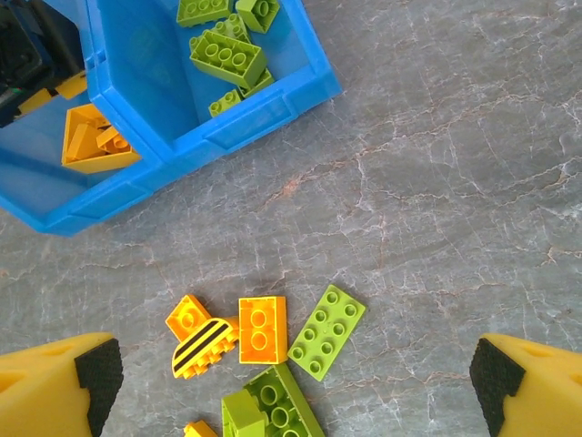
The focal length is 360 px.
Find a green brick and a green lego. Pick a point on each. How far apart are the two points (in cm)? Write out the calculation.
Green brick: pixel (235, 61), depth ~ 31.0 cm
Green lego: pixel (338, 311), depth ~ 26.0 cm
Difference across the image ~ 22.2 cm
Depth difference = 31.0 - 26.0 = 5.0 cm
Straight-line distance = sqrt(difference across the image**2 + depth difference**2) = sqrt(22.2**2 + 5.0**2) = 22.8 cm
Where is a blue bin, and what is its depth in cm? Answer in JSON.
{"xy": [146, 86], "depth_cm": 28.9}
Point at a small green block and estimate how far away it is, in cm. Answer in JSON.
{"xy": [264, 15], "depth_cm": 33.6}
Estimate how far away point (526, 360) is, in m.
0.074
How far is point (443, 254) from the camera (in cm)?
25.1
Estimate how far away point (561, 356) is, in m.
0.076
